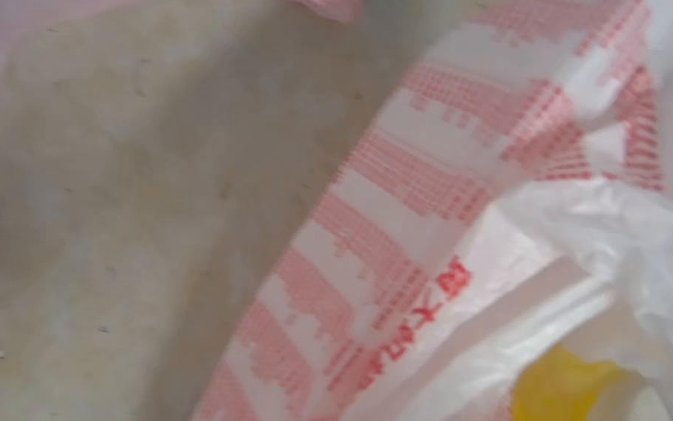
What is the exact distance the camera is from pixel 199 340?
0.764 ft

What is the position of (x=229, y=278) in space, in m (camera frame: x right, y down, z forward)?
(-0.050, 0.030, 0.235)

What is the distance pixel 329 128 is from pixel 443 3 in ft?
0.274

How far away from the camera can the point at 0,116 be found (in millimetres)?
222

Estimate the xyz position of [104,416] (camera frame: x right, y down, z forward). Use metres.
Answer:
(-0.105, 0.087, 0.227)

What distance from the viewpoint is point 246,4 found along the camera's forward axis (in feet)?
0.777

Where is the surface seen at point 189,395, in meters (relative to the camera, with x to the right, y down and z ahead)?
(-0.068, 0.080, 0.232)

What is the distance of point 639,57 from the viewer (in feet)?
0.398

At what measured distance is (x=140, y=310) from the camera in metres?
0.229

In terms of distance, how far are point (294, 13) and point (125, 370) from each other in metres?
0.174

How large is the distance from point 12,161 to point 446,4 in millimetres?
215

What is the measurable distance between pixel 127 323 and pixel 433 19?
20.1 centimetres

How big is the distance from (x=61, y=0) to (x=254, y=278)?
5.72 inches

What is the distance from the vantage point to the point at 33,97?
224mm

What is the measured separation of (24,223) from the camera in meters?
0.223

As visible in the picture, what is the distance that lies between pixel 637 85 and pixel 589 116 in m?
0.016

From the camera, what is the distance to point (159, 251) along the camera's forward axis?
0.231 m

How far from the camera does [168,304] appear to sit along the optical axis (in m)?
0.231
